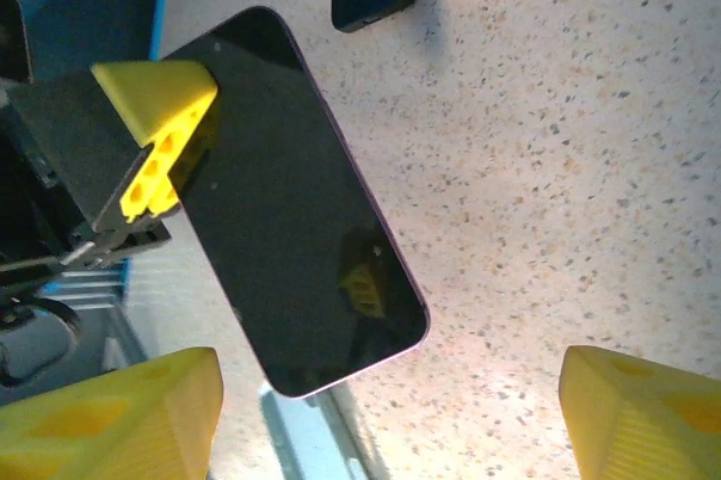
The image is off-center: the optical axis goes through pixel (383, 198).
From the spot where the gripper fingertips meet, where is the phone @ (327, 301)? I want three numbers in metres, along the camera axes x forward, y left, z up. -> (0.084, 0.023, -0.004)
